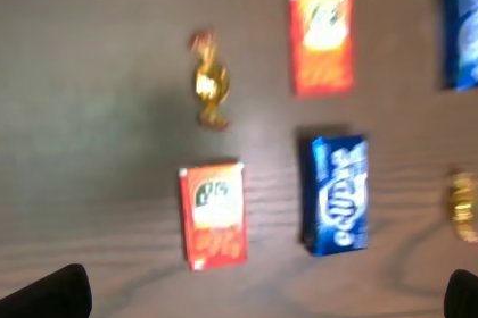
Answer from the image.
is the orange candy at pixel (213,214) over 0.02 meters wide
Yes.
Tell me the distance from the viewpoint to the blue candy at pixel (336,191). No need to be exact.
I'd say 0.23 meters.
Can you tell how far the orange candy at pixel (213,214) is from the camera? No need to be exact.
Roughly 0.23 meters.
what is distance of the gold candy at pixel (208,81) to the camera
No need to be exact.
The depth is 0.22 meters.
